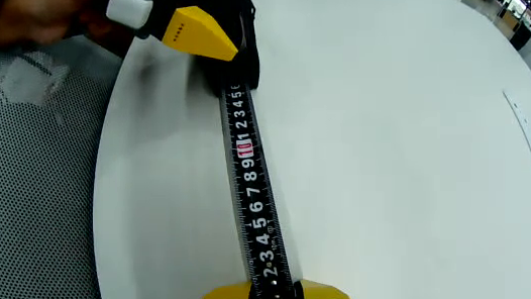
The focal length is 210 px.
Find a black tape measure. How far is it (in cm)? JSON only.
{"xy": [258, 227], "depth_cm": 12.2}
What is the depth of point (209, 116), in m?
0.166
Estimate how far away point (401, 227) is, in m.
0.130
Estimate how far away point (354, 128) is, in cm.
15.5
